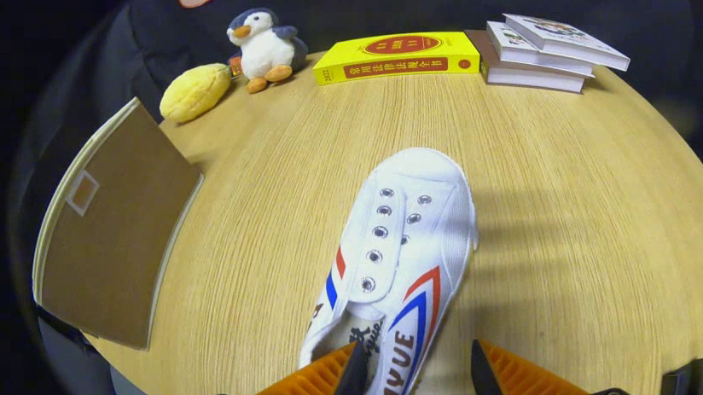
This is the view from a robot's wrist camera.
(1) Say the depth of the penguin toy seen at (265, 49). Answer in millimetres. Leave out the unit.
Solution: 453
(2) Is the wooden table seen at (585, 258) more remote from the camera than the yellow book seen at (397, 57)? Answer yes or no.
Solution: no
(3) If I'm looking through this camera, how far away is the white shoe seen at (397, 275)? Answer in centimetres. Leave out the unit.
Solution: 15.0
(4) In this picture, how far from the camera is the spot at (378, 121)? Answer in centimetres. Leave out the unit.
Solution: 32.7
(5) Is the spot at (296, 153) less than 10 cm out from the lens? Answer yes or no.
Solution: no
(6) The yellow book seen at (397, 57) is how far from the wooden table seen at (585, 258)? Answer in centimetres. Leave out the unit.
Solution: 38.7
